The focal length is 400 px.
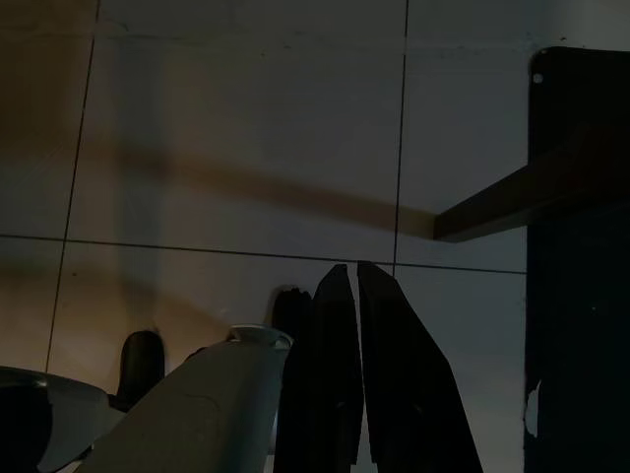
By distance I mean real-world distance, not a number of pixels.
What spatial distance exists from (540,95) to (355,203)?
1.240ft

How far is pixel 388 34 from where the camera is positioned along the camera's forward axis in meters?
0.713

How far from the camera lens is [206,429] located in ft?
0.513

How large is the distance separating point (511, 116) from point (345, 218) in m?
0.343

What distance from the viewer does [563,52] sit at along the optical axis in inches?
27.46

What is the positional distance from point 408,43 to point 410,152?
0.202 m

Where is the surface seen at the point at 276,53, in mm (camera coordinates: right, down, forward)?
(-74, -325, 722)

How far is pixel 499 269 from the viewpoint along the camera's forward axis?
65.6 centimetres

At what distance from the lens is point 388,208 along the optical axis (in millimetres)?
678

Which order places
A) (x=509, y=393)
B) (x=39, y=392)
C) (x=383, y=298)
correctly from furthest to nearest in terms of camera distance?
1. (x=509, y=393)
2. (x=39, y=392)
3. (x=383, y=298)

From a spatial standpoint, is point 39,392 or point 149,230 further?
point 149,230

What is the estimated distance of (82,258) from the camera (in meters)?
0.678

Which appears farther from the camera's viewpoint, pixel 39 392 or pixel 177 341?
pixel 177 341

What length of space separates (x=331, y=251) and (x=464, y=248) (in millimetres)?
224

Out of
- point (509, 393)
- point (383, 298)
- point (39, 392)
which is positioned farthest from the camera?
point (509, 393)

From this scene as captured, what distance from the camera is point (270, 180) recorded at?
27.25 inches

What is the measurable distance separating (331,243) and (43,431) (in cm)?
44.7

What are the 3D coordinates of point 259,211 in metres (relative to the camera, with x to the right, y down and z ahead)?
(-0.099, -0.034, 0.684)

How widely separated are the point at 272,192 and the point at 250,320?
221 mm

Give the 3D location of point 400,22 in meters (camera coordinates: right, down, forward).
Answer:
(0.152, -0.380, 0.714)

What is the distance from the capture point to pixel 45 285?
67.5cm

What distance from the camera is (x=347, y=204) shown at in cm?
68.1

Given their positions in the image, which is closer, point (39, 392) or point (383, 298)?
point (383, 298)
